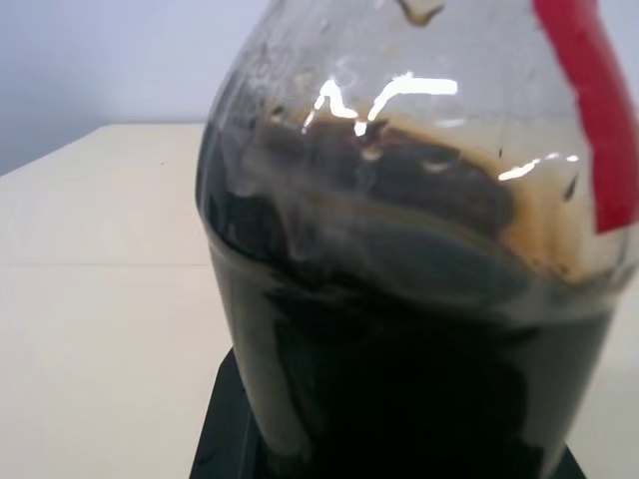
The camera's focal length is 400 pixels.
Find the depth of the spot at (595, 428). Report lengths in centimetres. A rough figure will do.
16 centimetres
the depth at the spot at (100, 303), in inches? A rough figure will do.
9 inches
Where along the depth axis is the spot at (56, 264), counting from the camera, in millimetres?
265 millimetres
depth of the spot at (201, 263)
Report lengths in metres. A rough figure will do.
0.25 metres
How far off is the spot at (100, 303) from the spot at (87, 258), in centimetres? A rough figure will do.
6 centimetres
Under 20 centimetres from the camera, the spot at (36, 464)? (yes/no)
yes
